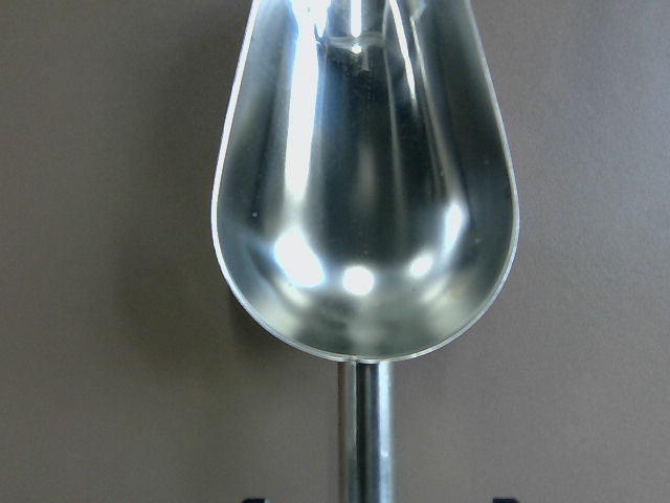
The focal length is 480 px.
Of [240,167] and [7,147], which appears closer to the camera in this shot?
[240,167]

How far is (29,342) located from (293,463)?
117 millimetres

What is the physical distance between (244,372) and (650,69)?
0.666 ft

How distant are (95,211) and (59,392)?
0.075 metres

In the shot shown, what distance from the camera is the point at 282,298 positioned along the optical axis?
160 mm

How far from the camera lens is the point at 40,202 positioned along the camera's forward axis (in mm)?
191

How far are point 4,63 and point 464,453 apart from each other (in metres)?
0.241

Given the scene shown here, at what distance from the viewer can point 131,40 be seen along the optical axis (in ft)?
0.621

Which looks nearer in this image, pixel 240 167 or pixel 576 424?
pixel 240 167

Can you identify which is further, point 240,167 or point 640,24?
point 640,24

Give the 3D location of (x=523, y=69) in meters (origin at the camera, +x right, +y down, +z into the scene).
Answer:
(0.074, -0.071, 0.192)

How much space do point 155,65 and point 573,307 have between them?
0.193m

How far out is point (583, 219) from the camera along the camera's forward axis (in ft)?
0.639

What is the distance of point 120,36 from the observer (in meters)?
0.189

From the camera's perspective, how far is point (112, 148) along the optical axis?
0.626 ft

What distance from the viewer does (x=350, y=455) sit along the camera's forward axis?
17.5 centimetres

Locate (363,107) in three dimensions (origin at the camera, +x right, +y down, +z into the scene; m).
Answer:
(0.010, -0.053, 0.179)

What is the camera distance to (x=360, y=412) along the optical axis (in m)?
0.167

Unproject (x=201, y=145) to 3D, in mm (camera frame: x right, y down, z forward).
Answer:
(-53, -41, 191)

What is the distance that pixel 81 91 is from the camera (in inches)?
7.47
